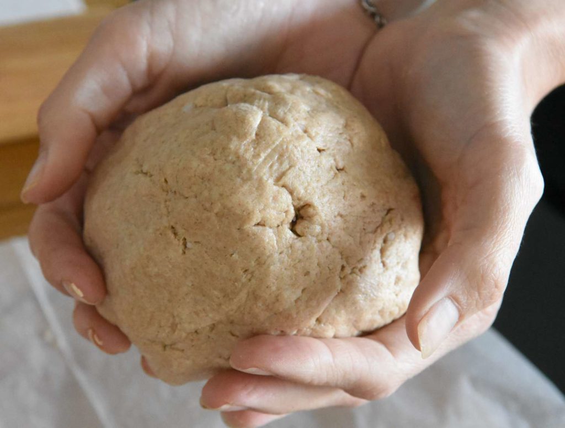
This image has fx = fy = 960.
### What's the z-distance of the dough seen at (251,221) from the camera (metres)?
roughly 0.336 m

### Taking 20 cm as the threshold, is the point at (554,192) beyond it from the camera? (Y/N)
Y

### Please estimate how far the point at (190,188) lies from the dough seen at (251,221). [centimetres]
roughly 2.7 cm

